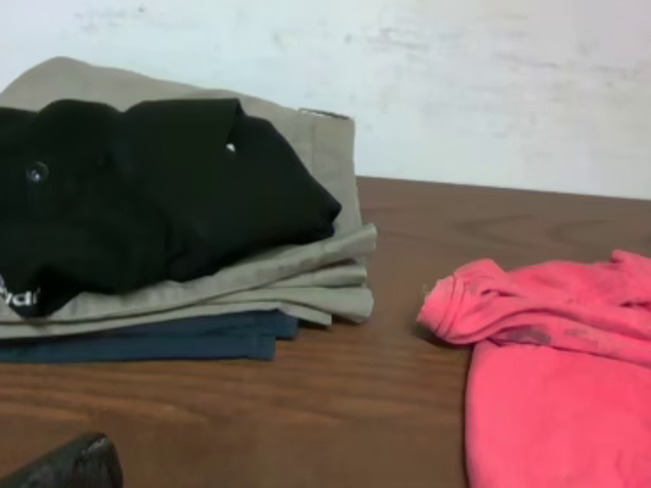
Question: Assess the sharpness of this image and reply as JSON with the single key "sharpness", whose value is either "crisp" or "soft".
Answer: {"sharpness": "soft"}

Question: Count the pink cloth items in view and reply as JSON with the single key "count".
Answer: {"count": 1}

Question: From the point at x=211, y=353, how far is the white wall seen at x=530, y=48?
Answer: 16.6in

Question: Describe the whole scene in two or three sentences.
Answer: A brown wood-grain surface stands against a white wall with some scuff marks. On the left is a stack of folded fabric items in dark blue and beige-grey with a black garment on top, and on the right lies a loosely bunched pink cloth. Part of a dark object, probably the gripper, shows at the bottom left corner.

